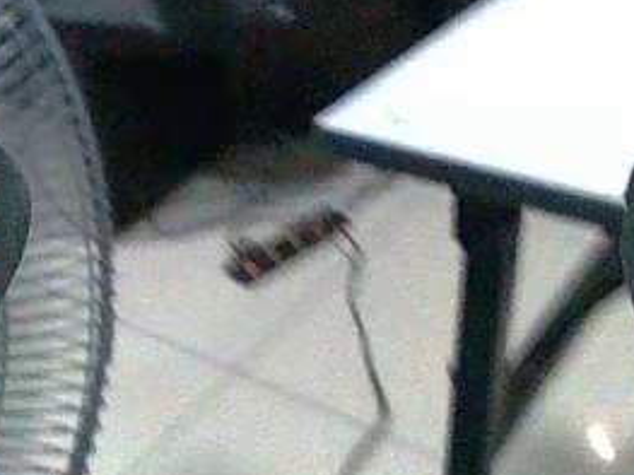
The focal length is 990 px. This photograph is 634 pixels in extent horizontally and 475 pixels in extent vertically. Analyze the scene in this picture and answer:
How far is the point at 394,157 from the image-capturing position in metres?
0.51

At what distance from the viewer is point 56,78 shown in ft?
0.93

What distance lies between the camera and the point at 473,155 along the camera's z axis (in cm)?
49.4

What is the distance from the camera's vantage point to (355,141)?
0.52 m

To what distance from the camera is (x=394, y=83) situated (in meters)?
0.57

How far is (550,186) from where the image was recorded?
0.47 m

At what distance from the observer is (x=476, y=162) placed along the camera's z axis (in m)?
0.49
